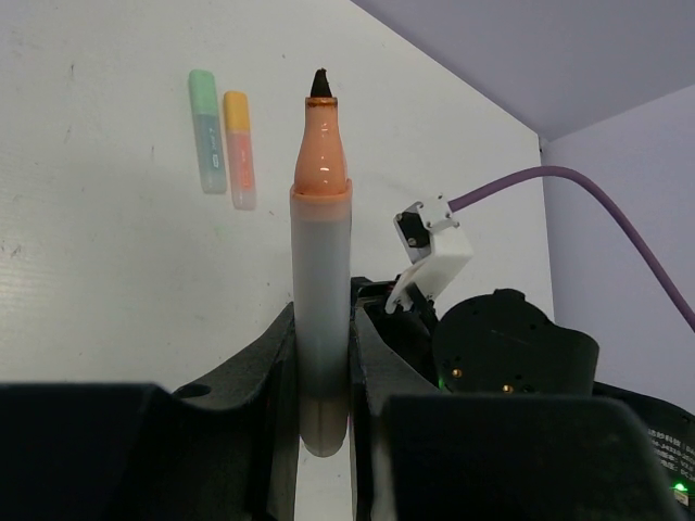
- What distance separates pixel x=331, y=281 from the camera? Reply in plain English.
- 10.1 cm from the camera.
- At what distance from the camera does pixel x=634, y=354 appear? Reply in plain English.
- 73.6 cm from the camera.
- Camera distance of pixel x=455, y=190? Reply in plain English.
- I'd say 66.3 cm.
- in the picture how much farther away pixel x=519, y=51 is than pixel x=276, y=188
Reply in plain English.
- 21.8 cm, approximately.
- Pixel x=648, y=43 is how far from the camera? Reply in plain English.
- It's 65.3 cm away.
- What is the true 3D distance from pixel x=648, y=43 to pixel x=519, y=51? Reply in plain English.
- Best guess: 19.3 cm.
